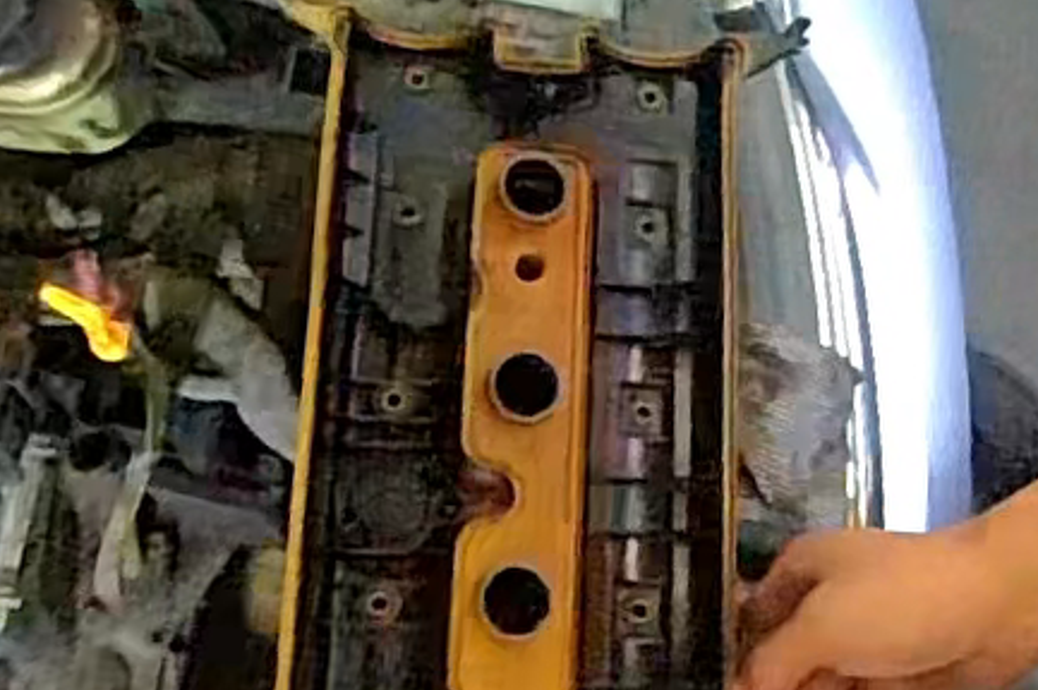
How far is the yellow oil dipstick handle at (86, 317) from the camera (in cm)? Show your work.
Opposite edges: (45, 281), (127, 360)
Physical size ≈ 5.9 cm
Size in the image = √((127 − 45)² + (360 − 281)²) = 114 px
Focal length ≈ 1360 px
Depth = focal length × physical size / size in the image = 1360 × 5.9 / 114 = 70.4 cm
